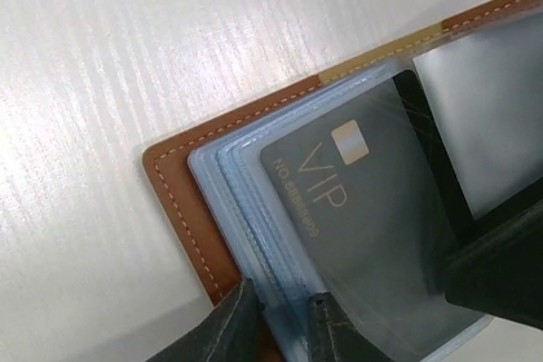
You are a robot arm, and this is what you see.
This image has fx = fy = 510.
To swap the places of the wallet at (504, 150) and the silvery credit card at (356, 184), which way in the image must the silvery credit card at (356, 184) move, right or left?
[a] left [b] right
[b]
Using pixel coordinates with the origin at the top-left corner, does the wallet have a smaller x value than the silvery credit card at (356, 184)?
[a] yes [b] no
[b]
